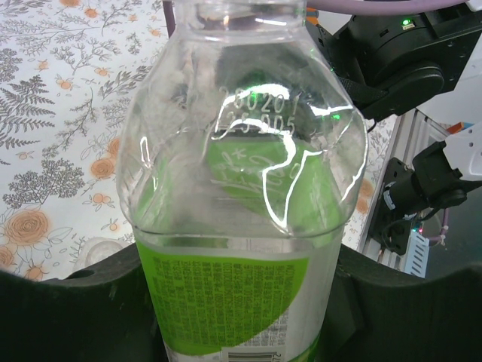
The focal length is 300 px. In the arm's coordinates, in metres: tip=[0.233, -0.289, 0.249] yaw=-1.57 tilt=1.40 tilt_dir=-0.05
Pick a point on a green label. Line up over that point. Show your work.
Green label: pixel (215, 302)
Spot straight below the gripper: (177, 294)
Gap right in the picture ≈ -0.026 m (measured in the arm's xy plane; from this camera angle, the point appears right of the landing spot)
Gap up in the picture ≈ -0.049 m
Picture right, in the arm's axes = (cos(yaw), sin(yaw)) = (cos(-1.57), sin(-1.57)) = (0.001, -1.000)
Picture up, in the arm's axes = (-sin(yaw), cos(yaw)) = (1.000, 0.001)
Move = gap right × picture right + gap up × picture up = -0.026 × (0.001, -1.000) + (-0.049) × (1.000, 0.001) = (-0.049, 0.026) m
New position = tip + move = (0.233, -0.289) + (-0.049, 0.026) = (0.184, -0.263) m
Distance to move = √((-0.049)² + 0.026²) = 0.055 m
Lined up before the move (within 0.02 m)? 0.055 ≥ 0.02, so no
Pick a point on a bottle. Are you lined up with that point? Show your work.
Bottle: pixel (243, 157)
Spot straight below the gripper: (177, 294)
Gap right in the picture ≈ -0.027 m (measured in the arm's xy plane; from this camera angle, the point appears right of the landing spot)
Gap up in the picture ≈ -0.026 m (measured in the arm's xy plane; from this camera angle, the point appears above the landing spot)
Picture right, in the arm's axes = (cos(yaw), sin(yaw)) = (cos(-1.57), sin(-1.57)) = (0.001, -1.000)
Picture up, in the arm's axes = (-sin(yaw), cos(yaw)) = (1.000, 0.001)
Move = gap right × picture right + gap up × picture up = -0.027 × (0.001, -1.000) + (-0.026) × (1.000, 0.001) = (-0.026, 0.027) m
New position = tip + move = (0.233, -0.289) + (-0.026, 0.027) = (0.207, -0.262) m
Distance to move = √((-0.026)² + 0.027²) = 0.037 m
Lined up (within 0.02 m)? 0.037 ≥ 0.02, so no
